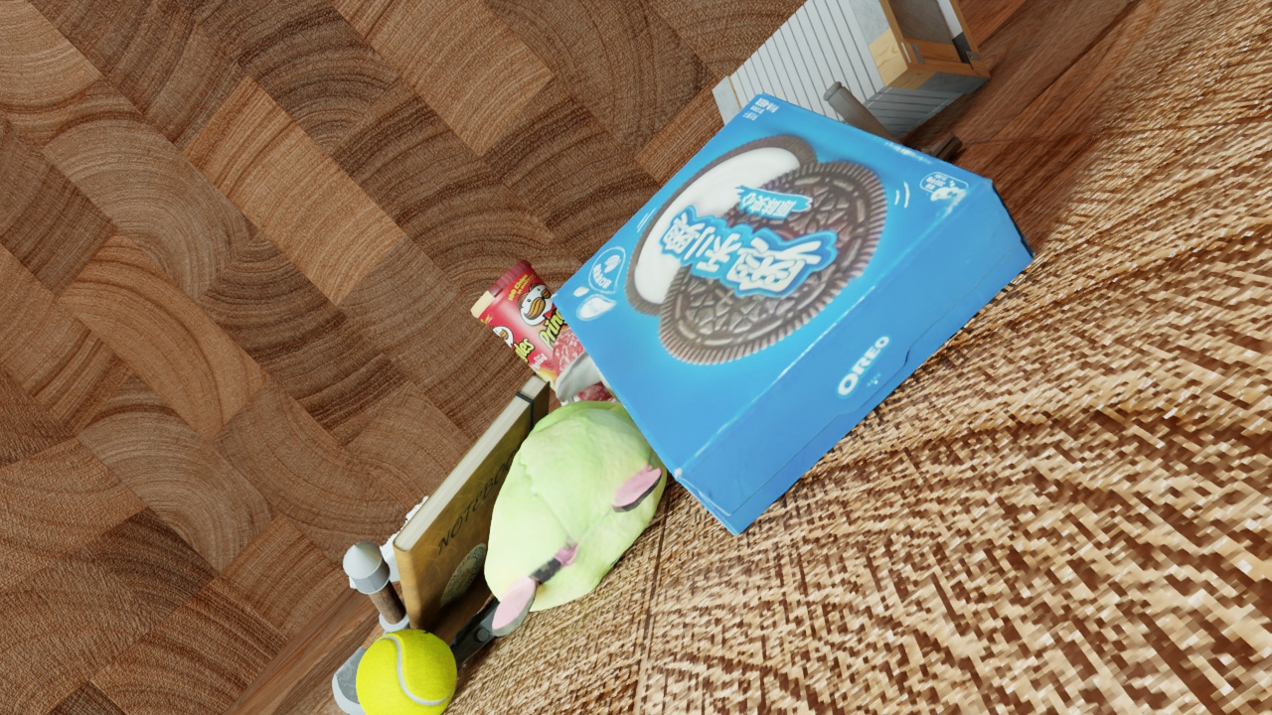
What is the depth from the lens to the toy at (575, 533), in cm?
60.3
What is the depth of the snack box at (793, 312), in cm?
51.4
